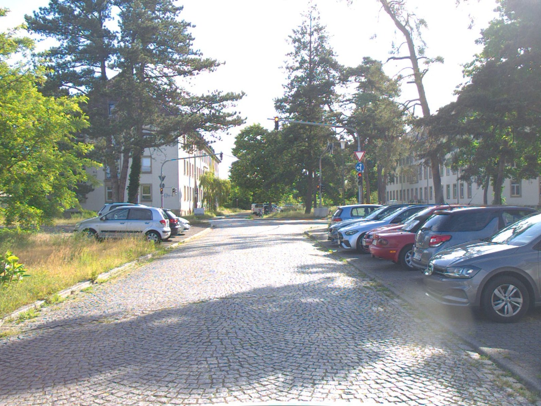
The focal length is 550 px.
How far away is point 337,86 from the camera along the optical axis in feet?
204

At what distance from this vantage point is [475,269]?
732 centimetres

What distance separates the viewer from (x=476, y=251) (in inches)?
302

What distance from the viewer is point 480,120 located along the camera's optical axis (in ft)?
75.1

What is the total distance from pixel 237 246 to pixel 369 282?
31.8 ft

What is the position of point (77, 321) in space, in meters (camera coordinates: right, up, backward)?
(-2.67, -1.56, -7.63)

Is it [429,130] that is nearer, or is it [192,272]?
[192,272]

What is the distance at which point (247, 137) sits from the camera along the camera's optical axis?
79979 mm

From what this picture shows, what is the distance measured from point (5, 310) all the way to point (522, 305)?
718 centimetres

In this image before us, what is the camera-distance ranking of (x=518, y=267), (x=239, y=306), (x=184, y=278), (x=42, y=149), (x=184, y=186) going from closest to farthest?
(x=518, y=267)
(x=239, y=306)
(x=184, y=278)
(x=42, y=149)
(x=184, y=186)

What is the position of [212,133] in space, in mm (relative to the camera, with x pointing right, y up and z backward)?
(-4625, 5269, -43814)

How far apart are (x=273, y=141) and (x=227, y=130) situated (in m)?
37.2

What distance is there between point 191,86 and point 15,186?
2746 centimetres

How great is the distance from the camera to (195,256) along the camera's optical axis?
16.9 m

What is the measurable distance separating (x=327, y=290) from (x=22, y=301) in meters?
5.14

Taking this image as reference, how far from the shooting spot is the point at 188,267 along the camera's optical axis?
1364 centimetres

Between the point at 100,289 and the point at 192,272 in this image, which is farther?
the point at 192,272

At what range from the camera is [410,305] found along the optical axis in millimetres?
8766

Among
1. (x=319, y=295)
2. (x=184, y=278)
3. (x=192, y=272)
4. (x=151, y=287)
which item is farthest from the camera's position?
(x=192, y=272)

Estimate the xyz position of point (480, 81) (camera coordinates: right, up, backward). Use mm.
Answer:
(9221, 5111, -23766)

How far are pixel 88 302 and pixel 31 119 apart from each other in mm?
13654

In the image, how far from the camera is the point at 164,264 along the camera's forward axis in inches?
582
